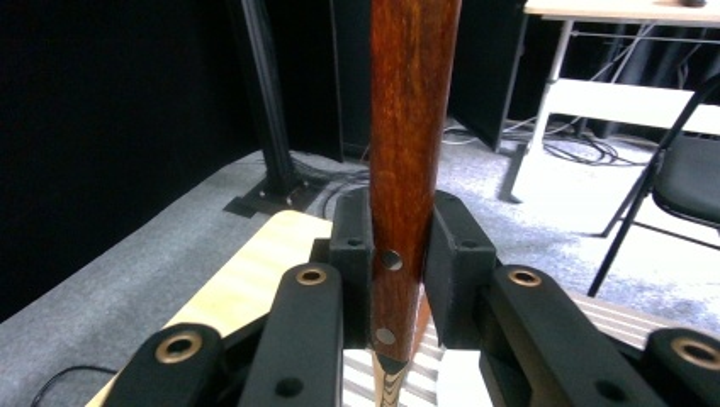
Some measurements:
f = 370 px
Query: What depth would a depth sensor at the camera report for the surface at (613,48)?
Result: That's 1.59 meters.
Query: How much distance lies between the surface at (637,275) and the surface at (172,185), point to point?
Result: I get 1.62 meters.
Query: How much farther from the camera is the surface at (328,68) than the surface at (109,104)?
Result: It's 0.20 meters farther away.
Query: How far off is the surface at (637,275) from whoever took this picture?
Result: Looks like 1.21 meters.
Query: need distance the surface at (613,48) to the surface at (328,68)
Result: It's about 1.28 meters.
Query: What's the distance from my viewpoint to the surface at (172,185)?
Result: Around 1.31 meters.
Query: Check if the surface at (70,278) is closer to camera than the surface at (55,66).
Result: No.
